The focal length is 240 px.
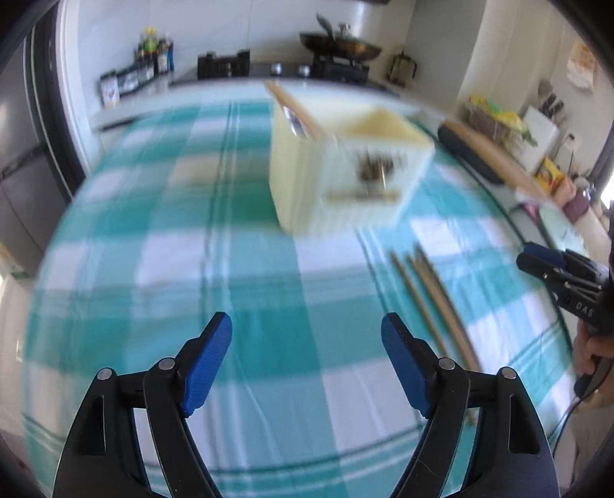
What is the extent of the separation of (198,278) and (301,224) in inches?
4.74

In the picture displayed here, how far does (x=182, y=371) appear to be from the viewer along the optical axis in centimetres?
6.6

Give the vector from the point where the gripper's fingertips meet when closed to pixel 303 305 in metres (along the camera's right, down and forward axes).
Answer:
(-0.001, 0.014, 0.089)

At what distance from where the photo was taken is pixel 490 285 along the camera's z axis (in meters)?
0.265

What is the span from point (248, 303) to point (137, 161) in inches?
13.94

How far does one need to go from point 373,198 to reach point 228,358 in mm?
210

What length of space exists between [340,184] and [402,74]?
1.107 metres

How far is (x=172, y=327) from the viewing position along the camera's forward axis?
184 mm

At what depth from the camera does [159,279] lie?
0.210m

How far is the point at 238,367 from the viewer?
0.575 ft

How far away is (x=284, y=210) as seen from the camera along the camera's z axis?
0.250 meters

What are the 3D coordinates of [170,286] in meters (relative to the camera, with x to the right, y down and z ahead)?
(-0.134, 0.033, 0.208)

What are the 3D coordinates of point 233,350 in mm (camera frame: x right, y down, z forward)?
(-61, 82, 184)

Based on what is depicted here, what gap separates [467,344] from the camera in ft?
0.680

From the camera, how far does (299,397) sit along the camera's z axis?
0.550 feet

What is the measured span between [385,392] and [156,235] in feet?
0.962

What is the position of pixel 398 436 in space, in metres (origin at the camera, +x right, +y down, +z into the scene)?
(0.082, 0.160, 0.148)

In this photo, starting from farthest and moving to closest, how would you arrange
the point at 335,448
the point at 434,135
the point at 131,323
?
the point at 434,135 > the point at 131,323 > the point at 335,448

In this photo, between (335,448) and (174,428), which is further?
(335,448)

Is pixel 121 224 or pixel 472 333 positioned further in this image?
pixel 121 224

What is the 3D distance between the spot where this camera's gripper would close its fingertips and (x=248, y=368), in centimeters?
8.9

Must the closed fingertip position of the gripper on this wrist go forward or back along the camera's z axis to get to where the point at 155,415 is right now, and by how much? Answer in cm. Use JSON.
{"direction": "back", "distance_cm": 8.5}

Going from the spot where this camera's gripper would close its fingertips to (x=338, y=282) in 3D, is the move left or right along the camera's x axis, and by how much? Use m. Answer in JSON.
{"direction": "right", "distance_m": 0.035}

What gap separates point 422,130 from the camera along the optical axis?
58.3 centimetres

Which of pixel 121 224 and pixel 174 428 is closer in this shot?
pixel 174 428

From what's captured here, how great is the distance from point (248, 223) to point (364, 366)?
7.81 inches

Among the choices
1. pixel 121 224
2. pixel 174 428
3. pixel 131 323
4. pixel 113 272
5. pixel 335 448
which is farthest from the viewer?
pixel 121 224
